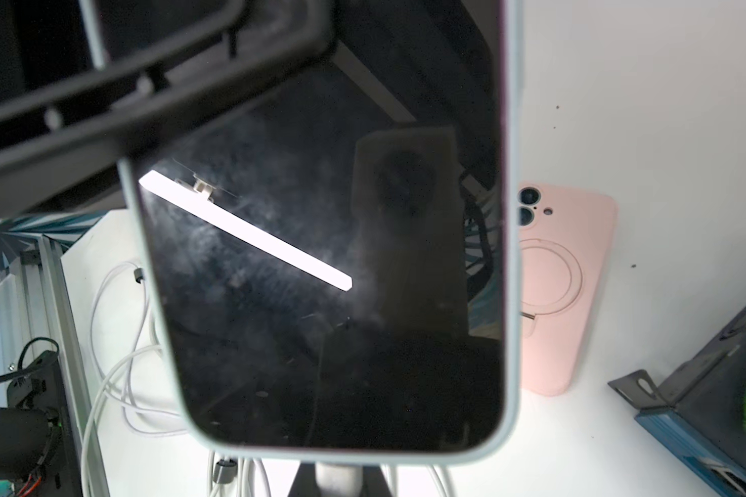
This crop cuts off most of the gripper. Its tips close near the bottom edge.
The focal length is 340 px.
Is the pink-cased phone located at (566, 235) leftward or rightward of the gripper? The pink-cased phone located at (566, 235)? right.
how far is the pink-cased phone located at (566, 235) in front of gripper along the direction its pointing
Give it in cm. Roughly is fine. 19 cm ahead.
